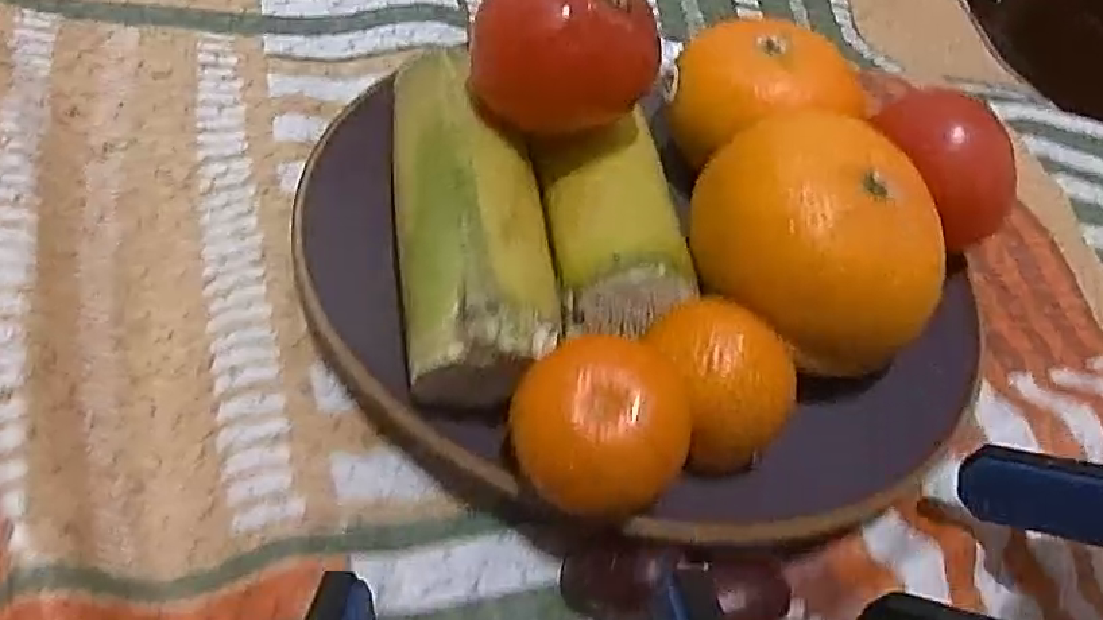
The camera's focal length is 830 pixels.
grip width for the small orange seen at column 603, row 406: 0.034 m.
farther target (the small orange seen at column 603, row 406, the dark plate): The dark plate.
